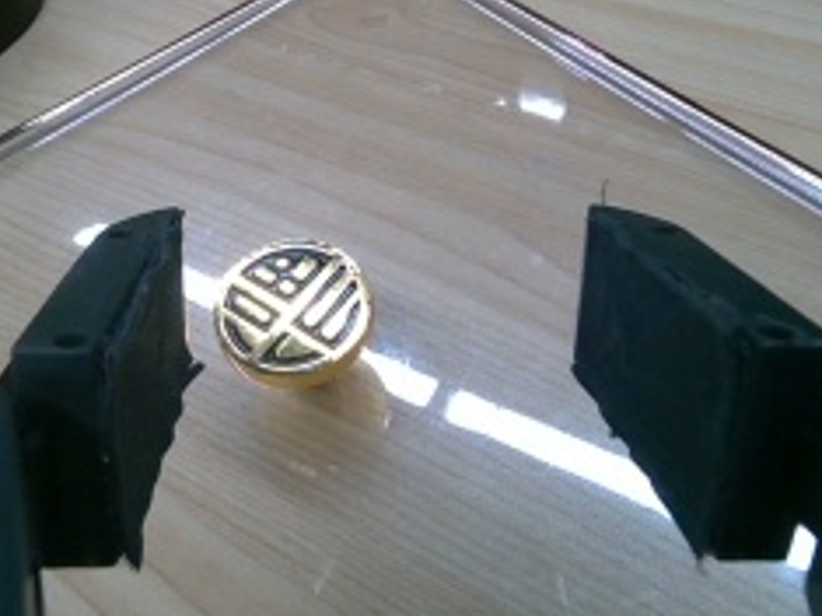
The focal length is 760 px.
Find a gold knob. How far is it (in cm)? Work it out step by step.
Location: (295, 309)
Edges: (215, 315), (372, 315)
Apparent span = 372 - 215 = 157 px
Real span ≈ 3.2 cm
Depth = focal length · real span / apparent span = 760 · 3.2 / 157 = 15.5 cm
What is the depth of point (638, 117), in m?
0.215
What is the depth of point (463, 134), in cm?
21.9
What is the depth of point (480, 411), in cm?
16.7
